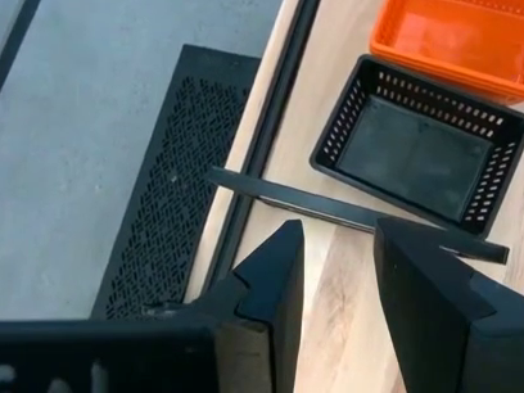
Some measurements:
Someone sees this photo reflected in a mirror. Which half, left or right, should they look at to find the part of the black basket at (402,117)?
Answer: left
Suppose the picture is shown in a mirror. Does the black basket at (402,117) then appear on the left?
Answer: yes
